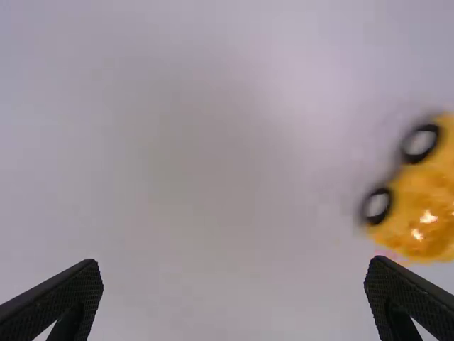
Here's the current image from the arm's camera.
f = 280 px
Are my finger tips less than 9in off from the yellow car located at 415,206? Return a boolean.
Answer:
True
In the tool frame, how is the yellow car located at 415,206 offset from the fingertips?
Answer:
Right: 4.7in, down: 1.0in, forward: 3.2in
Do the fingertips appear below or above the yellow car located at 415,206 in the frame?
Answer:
Below
